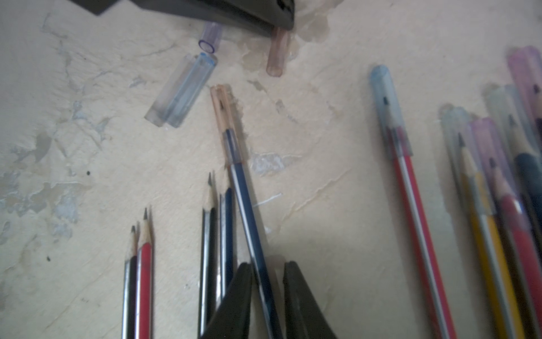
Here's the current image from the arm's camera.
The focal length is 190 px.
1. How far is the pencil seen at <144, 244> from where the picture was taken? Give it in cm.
Roughly 10.8 cm.
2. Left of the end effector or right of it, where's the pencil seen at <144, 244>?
Left!
